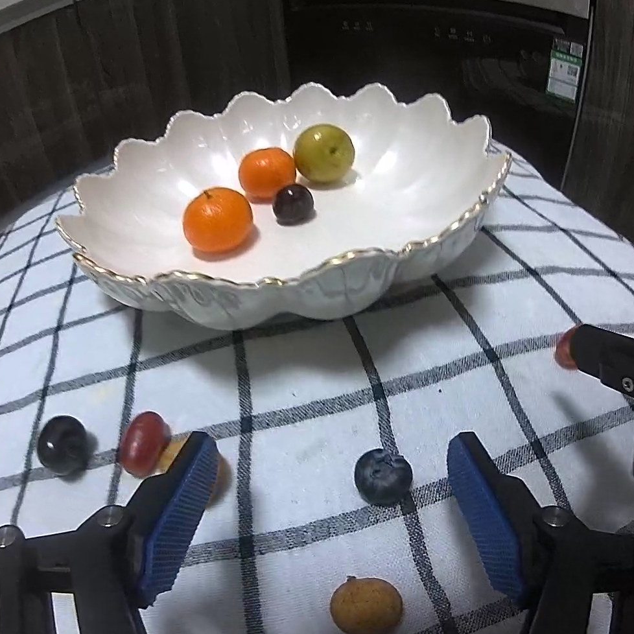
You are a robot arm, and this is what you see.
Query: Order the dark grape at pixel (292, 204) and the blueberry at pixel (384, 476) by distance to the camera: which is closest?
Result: blueberry
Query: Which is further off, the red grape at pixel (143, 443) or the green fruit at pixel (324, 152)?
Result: green fruit
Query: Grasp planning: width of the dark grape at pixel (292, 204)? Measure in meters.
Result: 0.028
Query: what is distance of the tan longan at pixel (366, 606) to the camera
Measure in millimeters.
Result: 99
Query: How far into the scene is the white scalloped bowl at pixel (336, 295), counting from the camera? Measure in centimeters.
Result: 15.4
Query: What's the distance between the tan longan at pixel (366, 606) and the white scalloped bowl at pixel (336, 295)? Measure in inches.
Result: 4.4
